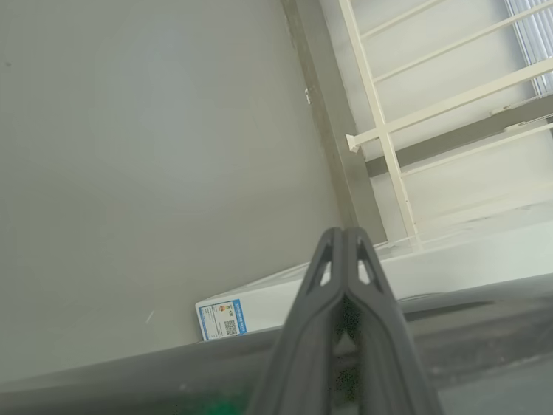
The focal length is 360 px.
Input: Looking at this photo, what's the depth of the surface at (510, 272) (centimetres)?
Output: about 37.9 centimetres
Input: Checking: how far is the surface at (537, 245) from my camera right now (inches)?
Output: about 14.2 inches
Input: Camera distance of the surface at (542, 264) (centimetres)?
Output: about 36.1 centimetres
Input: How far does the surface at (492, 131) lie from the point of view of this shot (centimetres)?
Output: about 94.9 centimetres
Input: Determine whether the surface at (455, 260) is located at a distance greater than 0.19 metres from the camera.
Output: yes
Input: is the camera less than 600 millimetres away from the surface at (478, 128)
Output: no
